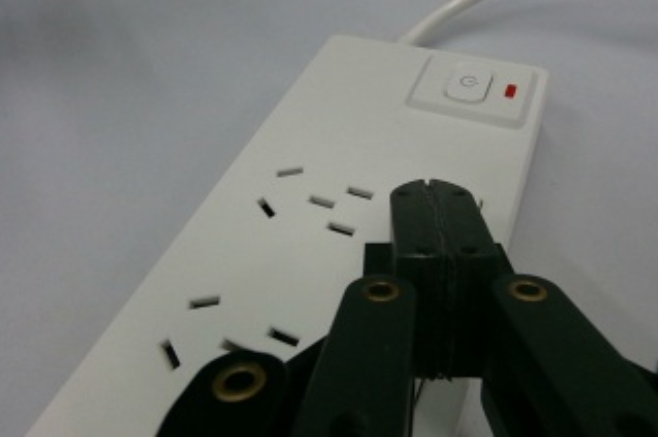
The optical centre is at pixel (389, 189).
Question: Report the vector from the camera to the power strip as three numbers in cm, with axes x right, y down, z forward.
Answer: (0.2, -2.4, 14.5)

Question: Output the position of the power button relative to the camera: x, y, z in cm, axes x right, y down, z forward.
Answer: (2.7, -3.5, 14.8)

